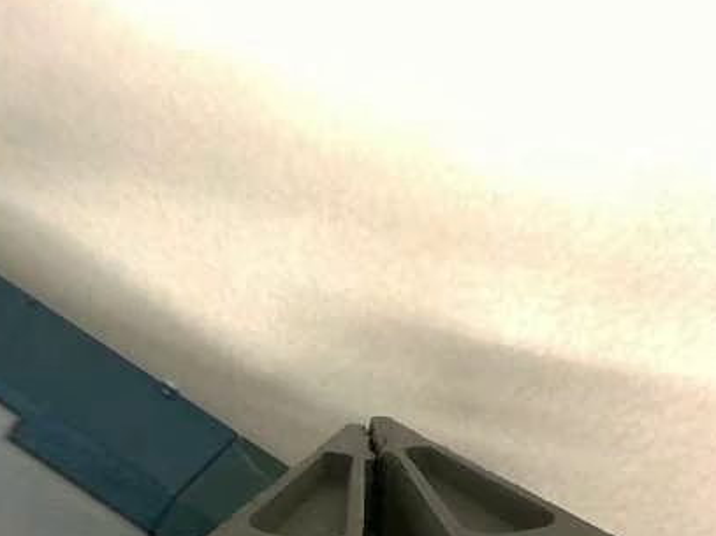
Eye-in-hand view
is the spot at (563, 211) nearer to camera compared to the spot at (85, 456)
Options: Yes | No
No
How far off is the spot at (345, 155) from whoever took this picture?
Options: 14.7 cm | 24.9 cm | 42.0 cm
24.9 cm
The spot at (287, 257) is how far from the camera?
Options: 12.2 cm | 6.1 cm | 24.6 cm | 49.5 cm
24.6 cm
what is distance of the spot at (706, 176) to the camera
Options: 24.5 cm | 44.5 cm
24.5 cm
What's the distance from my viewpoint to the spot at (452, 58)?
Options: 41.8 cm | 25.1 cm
25.1 cm
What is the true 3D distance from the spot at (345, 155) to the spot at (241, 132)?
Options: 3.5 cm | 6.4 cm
3.5 cm
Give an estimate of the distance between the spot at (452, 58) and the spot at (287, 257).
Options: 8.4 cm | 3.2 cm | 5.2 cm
8.4 cm
